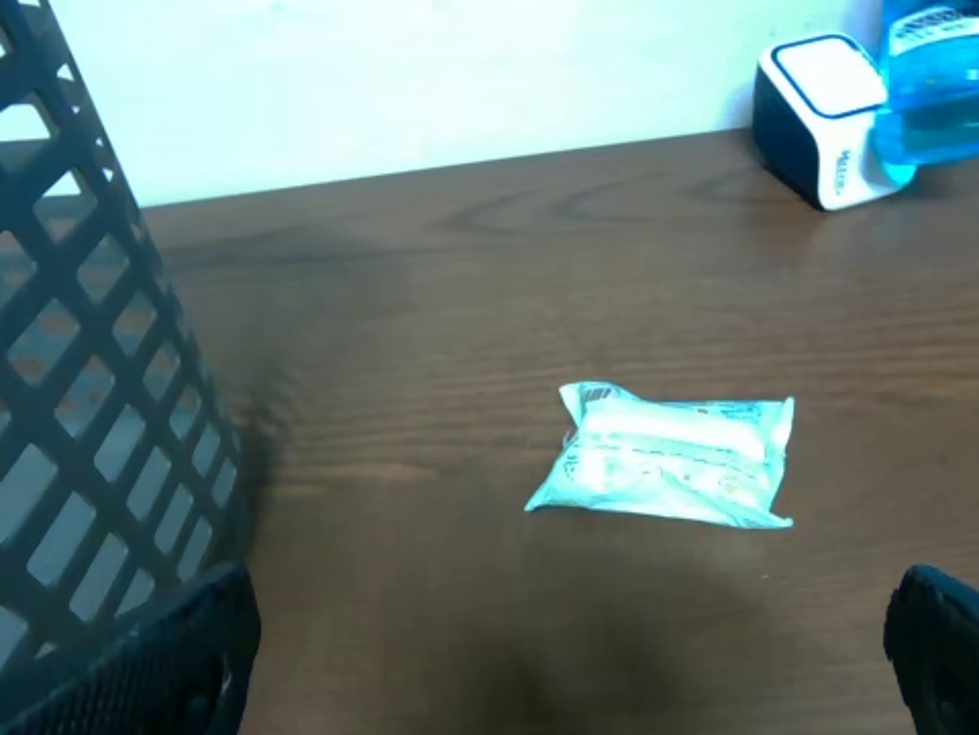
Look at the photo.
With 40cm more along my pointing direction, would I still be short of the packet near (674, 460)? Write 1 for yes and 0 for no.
0

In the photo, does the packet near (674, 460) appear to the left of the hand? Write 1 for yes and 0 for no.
0

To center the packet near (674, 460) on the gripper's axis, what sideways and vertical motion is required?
5.0cm to the right / 10.8cm down

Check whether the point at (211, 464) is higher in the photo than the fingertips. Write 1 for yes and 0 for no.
1

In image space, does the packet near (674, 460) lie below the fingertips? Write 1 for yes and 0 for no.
0

